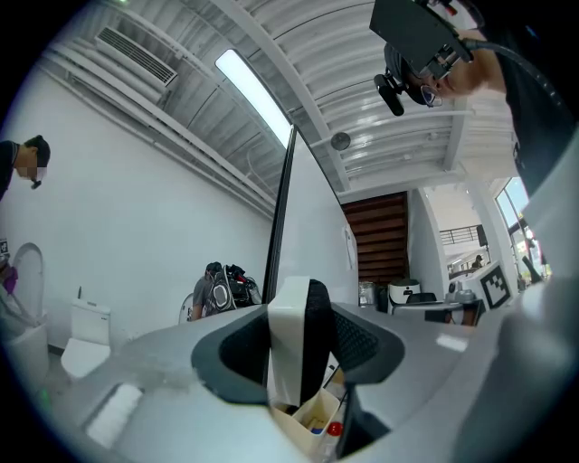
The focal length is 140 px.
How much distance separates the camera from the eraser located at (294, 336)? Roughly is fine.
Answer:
About 3 in.
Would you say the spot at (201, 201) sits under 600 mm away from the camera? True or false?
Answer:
False.
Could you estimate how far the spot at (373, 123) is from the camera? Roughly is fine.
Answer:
Estimated at 44 in.
